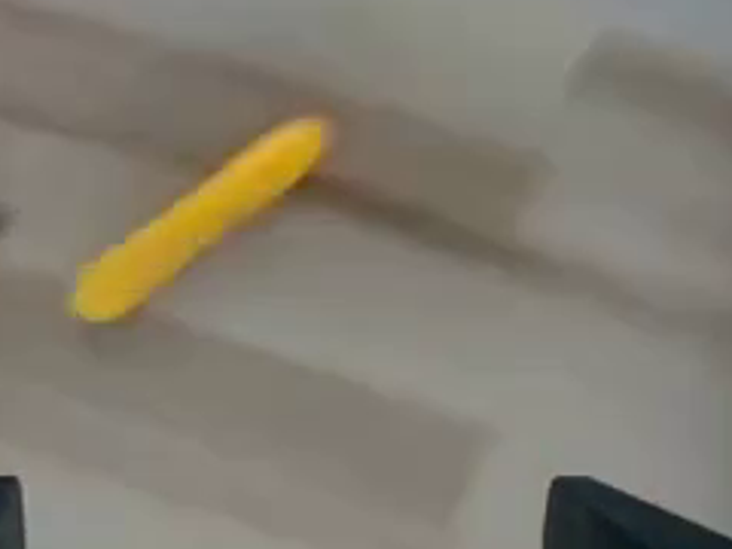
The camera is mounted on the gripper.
What is the depth value of the spot at pixel [617, 19] (cm)? -> 21.9 centimetres
From the viewpoint of this shot, is the spot at pixel [617, 465] under 40 centimetres away? -> yes
What distance is the spot at pixel [605, 10] from the camera at (cm)? -> 21.9 centimetres
depth of the spot at pixel [211, 391]
Give it in cm. -> 23.1 centimetres
How distant is the spot at pixel [645, 50] from the spot at pixel [605, 135] (cm)? -> 1.9 centimetres
What's the straight distance from the spot at pixel [605, 10] over to the spot at pixel [211, 391] (cm)? -> 11.8 centimetres
what is distance of the spot at pixel [645, 50] to the camera
Give it in cm. -> 22.1 centimetres
So how far away from us is the spot at pixel [605, 135] in this picture (cm)? -> 22.4 centimetres
